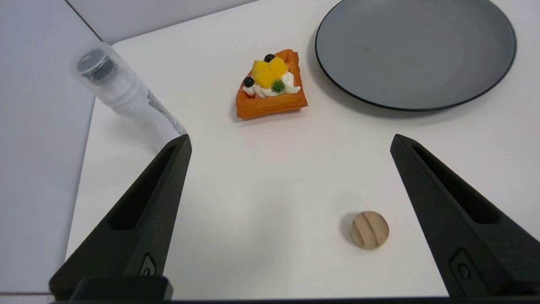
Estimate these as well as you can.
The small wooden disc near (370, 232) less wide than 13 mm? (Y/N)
N
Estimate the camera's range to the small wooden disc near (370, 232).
Around 24.0 cm
